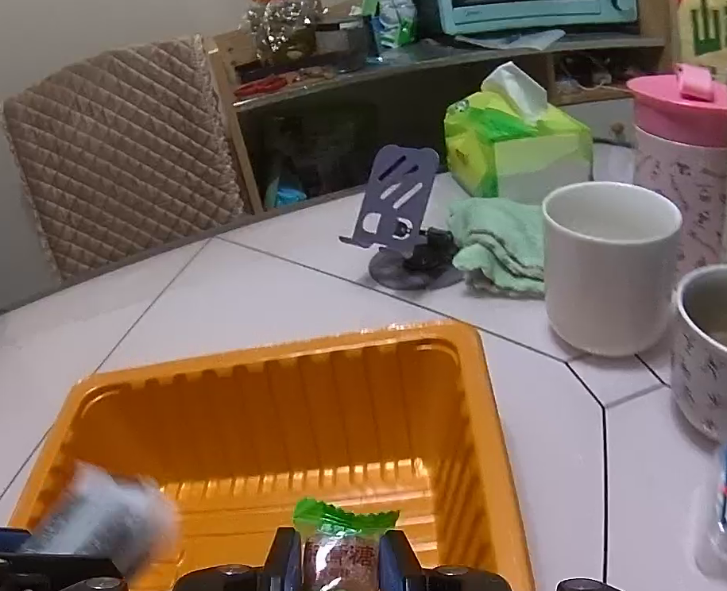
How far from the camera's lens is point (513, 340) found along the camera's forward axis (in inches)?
14.74

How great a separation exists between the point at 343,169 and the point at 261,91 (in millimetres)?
435

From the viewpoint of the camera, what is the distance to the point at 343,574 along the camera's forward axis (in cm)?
11.8

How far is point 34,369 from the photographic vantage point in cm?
45.7

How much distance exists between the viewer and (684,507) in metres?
0.243

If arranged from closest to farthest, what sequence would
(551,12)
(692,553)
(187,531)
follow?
(692,553)
(187,531)
(551,12)

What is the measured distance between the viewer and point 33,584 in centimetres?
11.6

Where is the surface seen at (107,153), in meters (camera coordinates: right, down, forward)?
(-0.494, -0.295, 1.075)

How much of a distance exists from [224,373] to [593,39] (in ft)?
3.623

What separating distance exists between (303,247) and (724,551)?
0.425 metres

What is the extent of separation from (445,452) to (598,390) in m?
0.114

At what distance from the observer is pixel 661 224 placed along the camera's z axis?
0.324 meters

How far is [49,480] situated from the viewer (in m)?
0.242

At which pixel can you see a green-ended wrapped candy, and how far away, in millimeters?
(342,564), 119 millimeters

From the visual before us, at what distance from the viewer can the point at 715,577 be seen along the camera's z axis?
208 millimetres

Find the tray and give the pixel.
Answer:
(500, 457)

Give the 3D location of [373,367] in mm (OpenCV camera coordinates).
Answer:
(5, 34, 285)

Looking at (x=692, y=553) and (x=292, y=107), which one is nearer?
(x=692, y=553)

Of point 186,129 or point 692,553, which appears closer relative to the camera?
point 692,553
